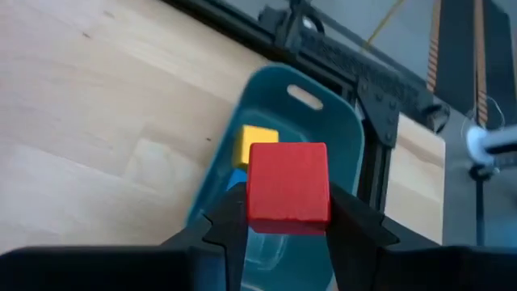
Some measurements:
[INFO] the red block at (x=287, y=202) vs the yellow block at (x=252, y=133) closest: the red block
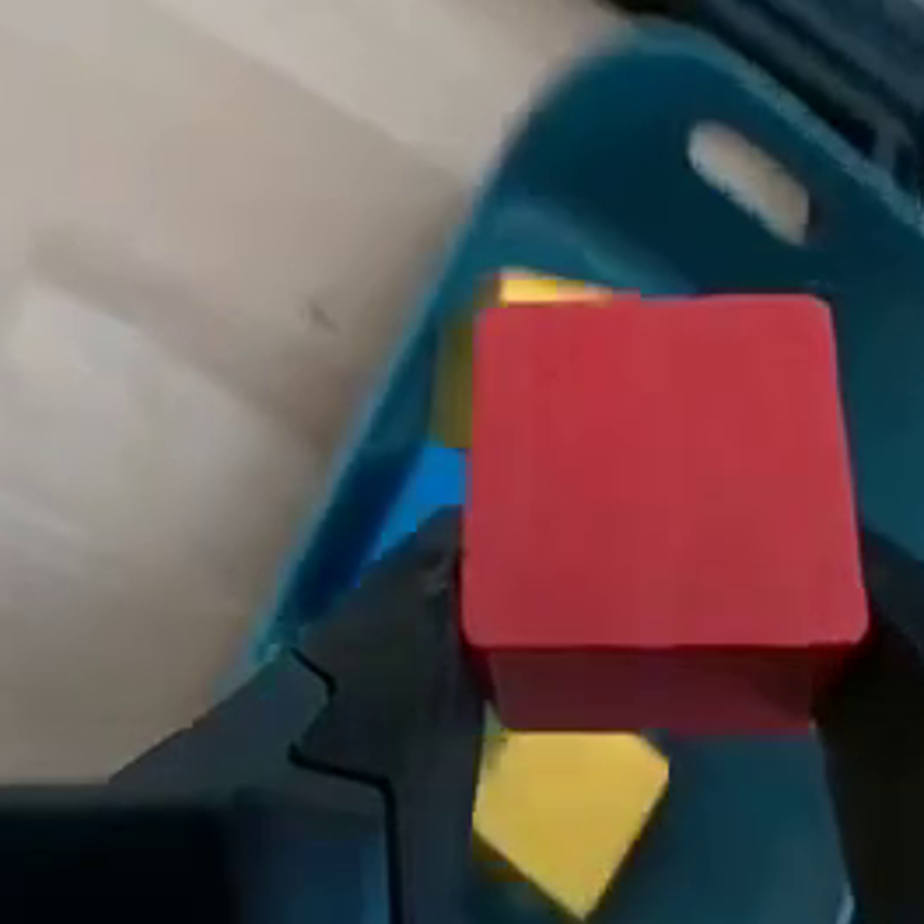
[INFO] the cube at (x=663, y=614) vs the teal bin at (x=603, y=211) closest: the cube
